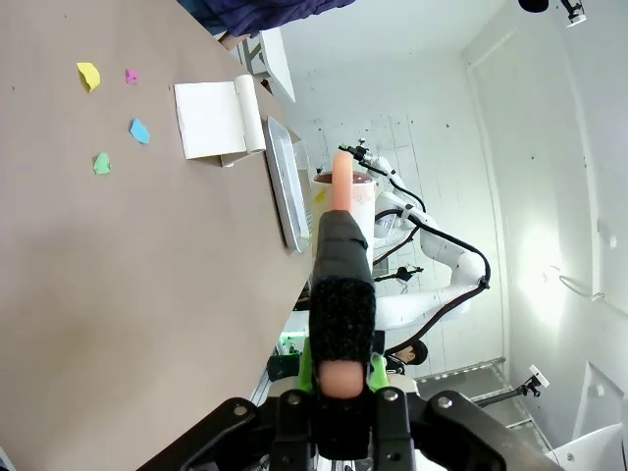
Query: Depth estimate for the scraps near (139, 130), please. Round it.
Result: Looks like 32 cm.
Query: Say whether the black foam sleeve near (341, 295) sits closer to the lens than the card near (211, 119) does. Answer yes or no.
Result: yes
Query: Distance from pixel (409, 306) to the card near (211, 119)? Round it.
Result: Around 84 cm, point to point.
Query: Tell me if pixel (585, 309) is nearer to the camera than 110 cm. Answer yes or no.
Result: no
